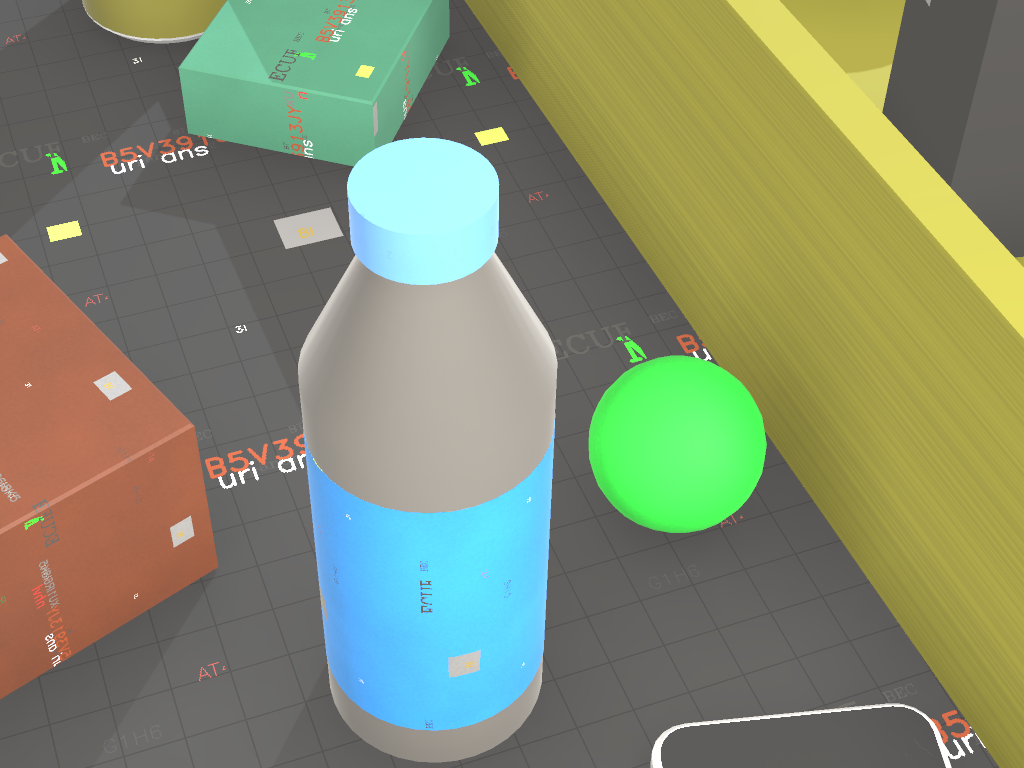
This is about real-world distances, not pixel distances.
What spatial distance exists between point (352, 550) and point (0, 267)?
0.16 m

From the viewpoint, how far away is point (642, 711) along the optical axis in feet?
1.50

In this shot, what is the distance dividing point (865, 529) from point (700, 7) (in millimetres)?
152

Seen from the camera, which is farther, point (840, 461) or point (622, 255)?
point (622, 255)

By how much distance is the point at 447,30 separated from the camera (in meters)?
0.66

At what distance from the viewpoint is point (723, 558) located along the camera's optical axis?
0.49 m

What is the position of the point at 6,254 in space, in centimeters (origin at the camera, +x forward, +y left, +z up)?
(48.7, 14.1, 3.6)

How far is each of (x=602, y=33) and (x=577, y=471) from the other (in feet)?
0.48

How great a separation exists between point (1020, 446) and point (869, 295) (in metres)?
0.06

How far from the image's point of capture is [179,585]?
47.9 centimetres

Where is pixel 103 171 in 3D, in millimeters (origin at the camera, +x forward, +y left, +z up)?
(606, 142, 74)

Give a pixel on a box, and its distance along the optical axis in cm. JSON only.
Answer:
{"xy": [312, 73], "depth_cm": 59.7}

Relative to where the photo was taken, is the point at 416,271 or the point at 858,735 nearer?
the point at 416,271

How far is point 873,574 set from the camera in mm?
484

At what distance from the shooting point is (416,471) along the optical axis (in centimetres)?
36.4

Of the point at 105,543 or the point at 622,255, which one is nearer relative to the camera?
the point at 105,543

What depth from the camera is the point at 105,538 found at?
0.45m

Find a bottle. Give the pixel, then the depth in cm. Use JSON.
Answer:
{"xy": [430, 462], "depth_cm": 36.2}

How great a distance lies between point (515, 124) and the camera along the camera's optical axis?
62.8cm
